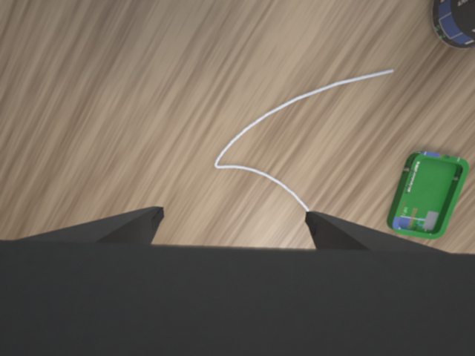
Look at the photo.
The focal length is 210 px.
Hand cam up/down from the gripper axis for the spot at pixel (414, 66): up
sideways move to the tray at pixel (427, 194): right 21.6 centimetres
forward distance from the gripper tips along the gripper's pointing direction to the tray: 11.6 centimetres
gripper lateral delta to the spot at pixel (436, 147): right 22.1 centimetres
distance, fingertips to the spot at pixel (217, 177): 12.1 centimetres
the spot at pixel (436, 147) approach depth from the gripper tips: 12.5 centimetres
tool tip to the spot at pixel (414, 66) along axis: 13.4 centimetres
